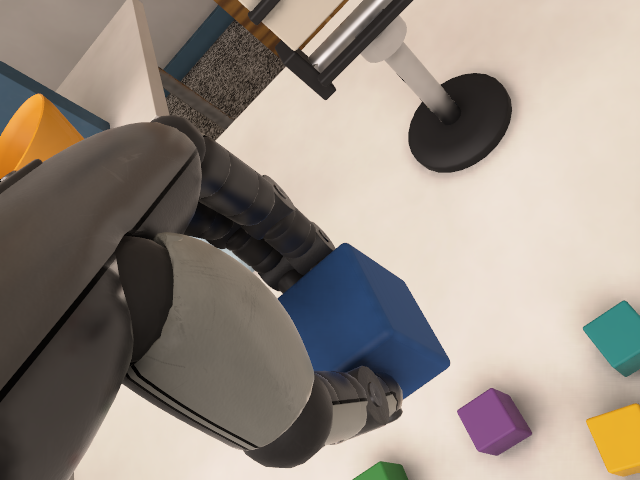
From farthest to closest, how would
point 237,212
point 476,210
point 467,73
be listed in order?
1. point 467,73
2. point 476,210
3. point 237,212

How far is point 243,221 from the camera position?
0.469 feet

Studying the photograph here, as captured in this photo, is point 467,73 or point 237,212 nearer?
point 237,212

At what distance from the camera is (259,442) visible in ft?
0.296

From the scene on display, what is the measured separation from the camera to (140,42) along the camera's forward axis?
1307 millimetres

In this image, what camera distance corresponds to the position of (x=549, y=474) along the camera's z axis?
1.264 feet

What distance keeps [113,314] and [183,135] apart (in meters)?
0.052

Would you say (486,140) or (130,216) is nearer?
(130,216)

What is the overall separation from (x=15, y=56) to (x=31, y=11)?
0.243m

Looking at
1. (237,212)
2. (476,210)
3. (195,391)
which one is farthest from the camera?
(476,210)

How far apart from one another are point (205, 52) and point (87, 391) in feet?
9.865

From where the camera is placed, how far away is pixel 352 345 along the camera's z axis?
13.6 centimetres

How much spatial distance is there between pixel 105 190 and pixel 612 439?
36.2 cm

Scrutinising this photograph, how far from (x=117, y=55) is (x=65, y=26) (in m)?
1.477

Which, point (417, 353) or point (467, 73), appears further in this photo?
point (467, 73)

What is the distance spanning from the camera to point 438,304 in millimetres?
494

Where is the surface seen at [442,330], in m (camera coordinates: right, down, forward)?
(0.109, 0.080, 0.481)

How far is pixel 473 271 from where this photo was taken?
48.4 cm

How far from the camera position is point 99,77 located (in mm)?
1405

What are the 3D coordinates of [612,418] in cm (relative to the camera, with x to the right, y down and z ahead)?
(18.5, 11.3, 34.4)

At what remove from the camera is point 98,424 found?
65mm

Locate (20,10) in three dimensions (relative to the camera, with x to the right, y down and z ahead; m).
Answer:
(-1.360, -1.042, 2.461)

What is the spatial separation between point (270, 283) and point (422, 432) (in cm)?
34.0
